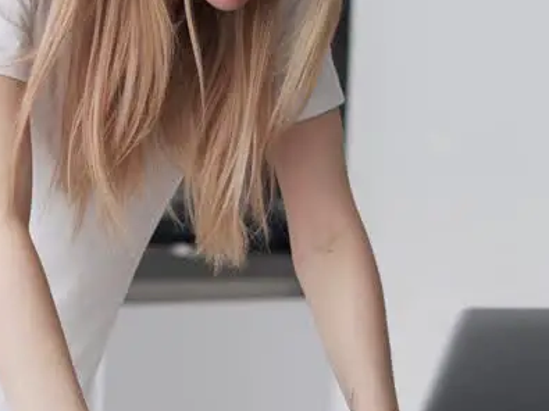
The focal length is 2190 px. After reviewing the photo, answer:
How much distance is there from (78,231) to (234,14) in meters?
0.21

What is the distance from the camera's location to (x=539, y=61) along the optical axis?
12.1 ft

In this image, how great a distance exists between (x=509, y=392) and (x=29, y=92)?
1.56ft

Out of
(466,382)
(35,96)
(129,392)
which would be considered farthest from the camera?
(129,392)

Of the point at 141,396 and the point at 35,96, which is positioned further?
the point at 141,396

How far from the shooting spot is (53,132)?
1.66 meters

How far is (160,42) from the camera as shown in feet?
5.15

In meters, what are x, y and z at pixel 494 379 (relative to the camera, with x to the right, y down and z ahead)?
(0.11, 0.09, 1.13)

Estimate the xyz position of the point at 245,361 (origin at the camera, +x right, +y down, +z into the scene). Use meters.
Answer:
(-0.05, 0.25, 3.53)

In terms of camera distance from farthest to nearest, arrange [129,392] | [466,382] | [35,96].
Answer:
[129,392] > [35,96] > [466,382]

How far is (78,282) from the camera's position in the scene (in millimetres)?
1739

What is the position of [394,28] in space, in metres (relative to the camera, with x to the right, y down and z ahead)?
(0.21, -0.31, 3.83)

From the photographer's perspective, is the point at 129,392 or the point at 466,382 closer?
the point at 466,382

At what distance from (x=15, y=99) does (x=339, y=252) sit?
30 centimetres

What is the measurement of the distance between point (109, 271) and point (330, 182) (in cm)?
20

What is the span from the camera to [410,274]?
3810 millimetres

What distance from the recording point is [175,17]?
5.63 ft

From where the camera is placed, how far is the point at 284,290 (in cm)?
363

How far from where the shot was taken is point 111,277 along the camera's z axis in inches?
69.6

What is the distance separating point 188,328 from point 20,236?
6.42 ft

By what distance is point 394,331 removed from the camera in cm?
384

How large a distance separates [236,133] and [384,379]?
22 cm
